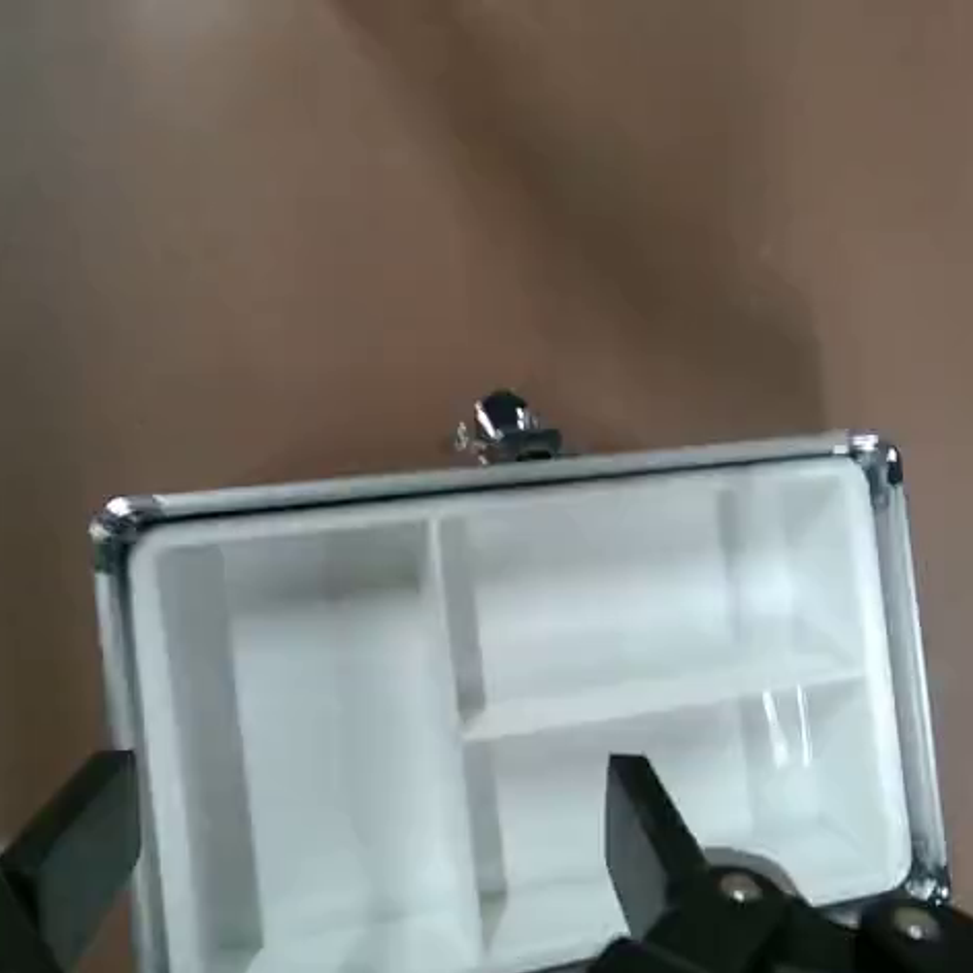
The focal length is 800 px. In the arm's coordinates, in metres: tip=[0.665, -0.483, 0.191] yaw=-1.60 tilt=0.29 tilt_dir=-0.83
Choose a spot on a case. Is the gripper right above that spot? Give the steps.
Case: at (378, 681)
Going straight down, the gripper lands at: (332, 683)
Error right in the picture ~ 0.016 m
Error up in the picture ~ 0.000 m
Picture right, in the arm's axes = (cos(yaw), sin(yaw)) = (cos(-1.60), sin(-1.60)) = (-0.029, -1.000)
Picture up, in the arm's axes = (-sin(yaw), cos(yaw)) = (1.000, -0.029)
Move = error right * picture right + error up * picture up = 0.016 * (-0.029, -1.000) + 0.000 * (1.000, -0.029) = (0.000, -0.016) m
Target = tip + move = (0.665, -0.483) + (0.000, -0.016) = (0.665, -0.499) m
Length of the move = sqrt(0.000**2 + (-0.016)**2) = 0.016 m
Lined up (within 0.02 m)? 0.016 < 0.02, so yes
